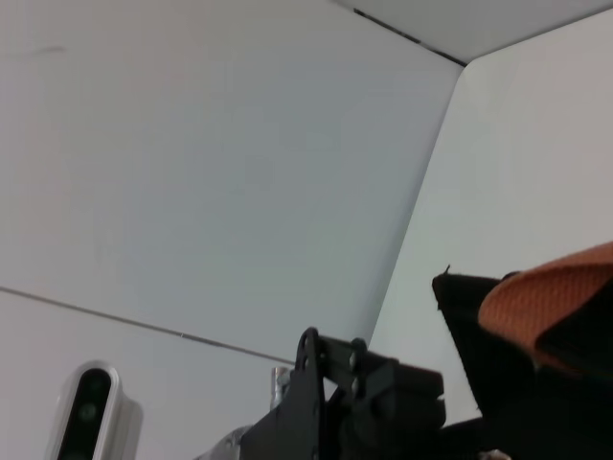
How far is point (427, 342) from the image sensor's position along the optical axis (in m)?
0.565

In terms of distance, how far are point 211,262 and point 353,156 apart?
0.657ft

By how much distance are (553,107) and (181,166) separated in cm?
35.6

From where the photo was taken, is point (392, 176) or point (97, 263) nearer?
point (97, 263)

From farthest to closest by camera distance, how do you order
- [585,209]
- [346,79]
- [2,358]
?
[346,79]
[2,358]
[585,209]

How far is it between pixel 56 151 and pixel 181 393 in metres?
0.271

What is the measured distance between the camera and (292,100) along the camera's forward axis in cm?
63.2

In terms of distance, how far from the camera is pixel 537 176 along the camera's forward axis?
48.8 centimetres

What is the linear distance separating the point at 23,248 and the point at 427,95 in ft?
1.523

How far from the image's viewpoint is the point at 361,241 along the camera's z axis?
674 mm

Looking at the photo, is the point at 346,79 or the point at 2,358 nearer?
the point at 2,358

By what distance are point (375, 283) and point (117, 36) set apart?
383 mm

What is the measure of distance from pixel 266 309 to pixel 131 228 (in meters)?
0.167

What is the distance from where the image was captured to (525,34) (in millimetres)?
573

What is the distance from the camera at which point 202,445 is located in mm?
616

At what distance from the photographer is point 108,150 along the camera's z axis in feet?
1.884

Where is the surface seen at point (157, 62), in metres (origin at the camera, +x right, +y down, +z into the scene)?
(-0.156, -0.169, 0.586)

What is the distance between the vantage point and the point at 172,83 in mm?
591

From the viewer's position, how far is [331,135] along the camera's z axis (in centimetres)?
65.1

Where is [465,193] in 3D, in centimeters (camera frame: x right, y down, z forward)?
(15.4, -3.9, 58.8)

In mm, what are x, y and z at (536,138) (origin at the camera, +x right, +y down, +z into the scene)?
(194, -81, 507)

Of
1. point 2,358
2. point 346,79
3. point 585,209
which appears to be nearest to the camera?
point 585,209
